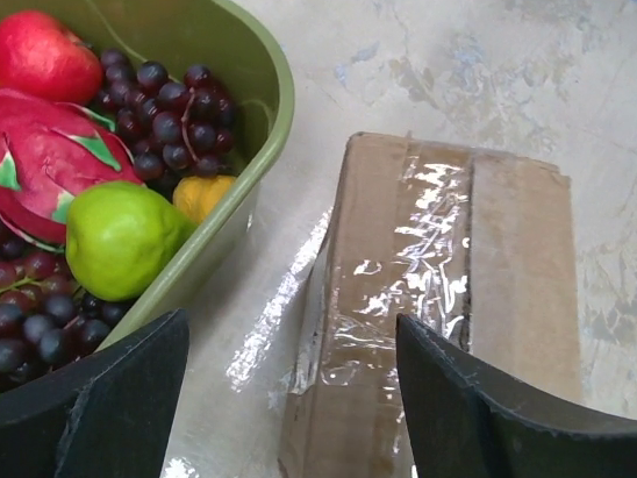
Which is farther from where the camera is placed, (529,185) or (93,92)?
(93,92)

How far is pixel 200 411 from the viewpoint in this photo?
13.76 inches

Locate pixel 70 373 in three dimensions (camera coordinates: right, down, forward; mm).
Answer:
(-50, 27, 90)

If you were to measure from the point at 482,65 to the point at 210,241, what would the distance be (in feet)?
1.372

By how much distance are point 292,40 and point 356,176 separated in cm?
34.8

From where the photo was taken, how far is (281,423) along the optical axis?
0.355 m

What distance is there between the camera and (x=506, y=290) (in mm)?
178

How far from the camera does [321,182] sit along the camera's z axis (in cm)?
43.2

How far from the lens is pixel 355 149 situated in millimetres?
196

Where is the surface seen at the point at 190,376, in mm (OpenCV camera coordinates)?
(-102, 109, 357)

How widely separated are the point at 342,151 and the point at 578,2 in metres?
0.388

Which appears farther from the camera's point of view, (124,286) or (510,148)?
(510,148)

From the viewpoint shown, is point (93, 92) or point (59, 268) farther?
point (93, 92)

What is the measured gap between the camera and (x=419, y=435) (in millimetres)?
116

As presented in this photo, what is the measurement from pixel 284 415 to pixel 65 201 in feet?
0.735

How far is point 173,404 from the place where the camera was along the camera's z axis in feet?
0.429

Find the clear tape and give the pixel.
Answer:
[412, 254]

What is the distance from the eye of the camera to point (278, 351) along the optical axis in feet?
1.225
